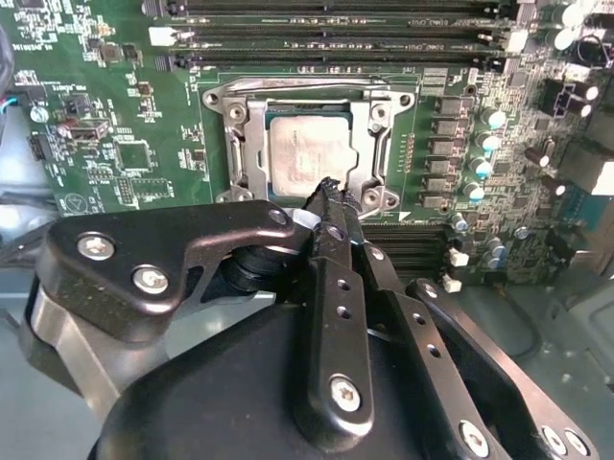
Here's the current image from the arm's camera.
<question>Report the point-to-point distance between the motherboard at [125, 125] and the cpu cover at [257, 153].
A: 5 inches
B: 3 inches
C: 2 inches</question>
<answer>B: 3 inches</answer>
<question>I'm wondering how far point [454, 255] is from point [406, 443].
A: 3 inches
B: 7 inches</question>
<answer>B: 7 inches</answer>
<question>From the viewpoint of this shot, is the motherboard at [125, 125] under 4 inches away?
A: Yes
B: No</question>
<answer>B: No</answer>
